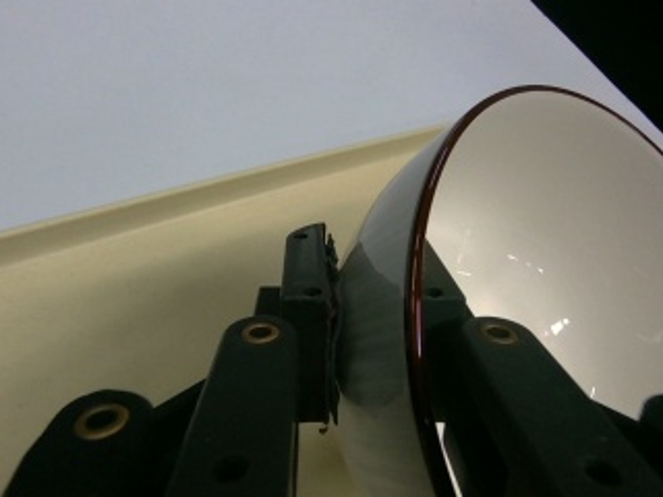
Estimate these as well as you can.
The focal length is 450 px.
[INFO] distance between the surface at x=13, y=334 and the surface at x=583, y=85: 49.1 centimeters
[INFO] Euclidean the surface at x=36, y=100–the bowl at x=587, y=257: 24.8 centimeters
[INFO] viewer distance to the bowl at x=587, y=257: 17.7 centimeters
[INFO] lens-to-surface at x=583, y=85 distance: 43.9 centimeters
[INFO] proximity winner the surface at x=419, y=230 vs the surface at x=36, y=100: The surface at x=419, y=230
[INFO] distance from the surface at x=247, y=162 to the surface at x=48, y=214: 9.4 centimeters
